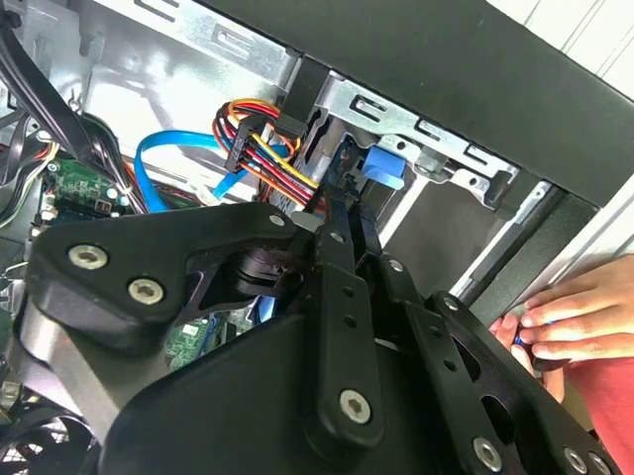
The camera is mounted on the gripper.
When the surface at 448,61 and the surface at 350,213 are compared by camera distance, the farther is the surface at 350,213.
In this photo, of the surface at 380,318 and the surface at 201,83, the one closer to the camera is the surface at 380,318.
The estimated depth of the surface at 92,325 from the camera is 2.5 inches.
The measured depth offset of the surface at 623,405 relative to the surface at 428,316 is 18.0 inches.
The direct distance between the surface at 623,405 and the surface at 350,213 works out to 25.1 inches.
